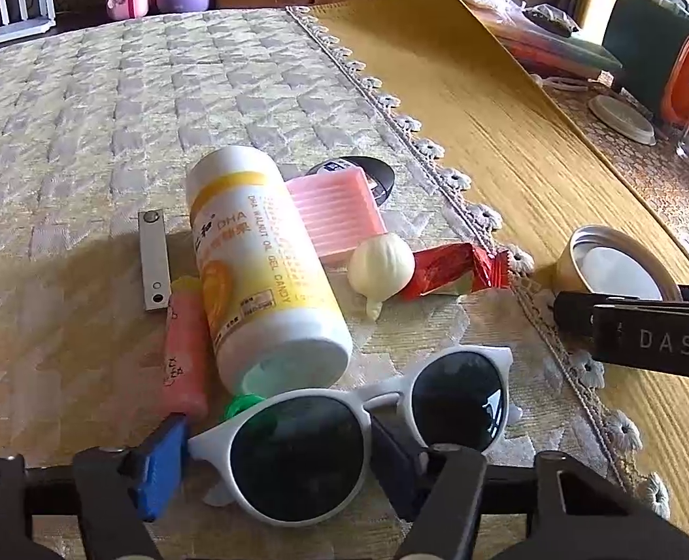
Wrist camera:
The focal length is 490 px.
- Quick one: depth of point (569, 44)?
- Estimated at 46.0 cm.
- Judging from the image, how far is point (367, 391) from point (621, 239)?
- It's about 18.4 cm.
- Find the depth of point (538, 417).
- Its depth is about 18.5 cm.
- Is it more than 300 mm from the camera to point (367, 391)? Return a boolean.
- False
